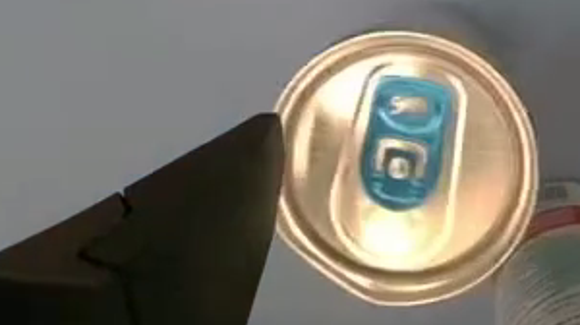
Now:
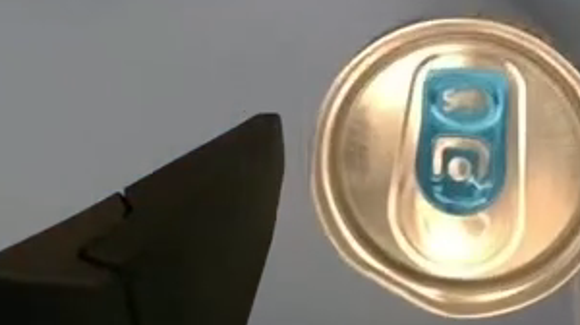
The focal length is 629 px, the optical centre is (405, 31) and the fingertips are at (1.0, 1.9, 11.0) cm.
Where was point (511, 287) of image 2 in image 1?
[436, 280]
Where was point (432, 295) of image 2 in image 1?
[364, 283]
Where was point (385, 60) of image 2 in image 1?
[340, 64]
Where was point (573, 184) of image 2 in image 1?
[499, 191]
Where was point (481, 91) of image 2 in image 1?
[426, 100]
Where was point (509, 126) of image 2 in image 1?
[447, 134]
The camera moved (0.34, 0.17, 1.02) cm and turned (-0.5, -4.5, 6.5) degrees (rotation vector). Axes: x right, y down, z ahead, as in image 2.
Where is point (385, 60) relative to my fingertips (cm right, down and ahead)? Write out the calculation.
Same point in image 1: (340, 64)
Lens distortion: small
Corrected for the turn = (340, 64) rotated by (0.5, 4.5, -6.5) degrees = (393, 63)
Parallax in x = 393 − 385 = 8 px, too small to triangulate
Estimated depth ≈ 9.8 cm
Right of the camera = (x − centre x) × depth / focal length = (385 − 405) × 9.8 / 629 = -0.3 cm
Down from the camera = (y − centre y) × depth / focal length = (60 − 31) × 9.8 / 629 = 0.5 cm
From the fingertips = (right, down, depth) − fingertips = (-0.3, 0.5, 9.8) − (1.0, 1.9, 11.0) = (-1.3, -1.4, -1.2) cm
If I closed now, would that point be between the fingertips? maybe
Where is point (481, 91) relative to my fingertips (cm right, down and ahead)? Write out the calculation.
Same point in image 1: (426, 100)
Lens distortion: too large to triangulate
Estimated depth ≈ 9.6 cm
Right of the camera = (x − centre x) × depth / focal length = (481 − 405) × 9.6 / 629 = 1.2 cm
Down from the camera = (y − centre y) × depth / focal length = (91 − 31) × 9.6 / 629 = 0.9 cm
From the fingertips = (right, down, depth) − fingertips = (1.2, 0.9, 9.6) − (1.0, 1.9, 11.0) = (0.2, -1.0, -1.4) cm
If I closed now, would that point be between the fingertips? maybe
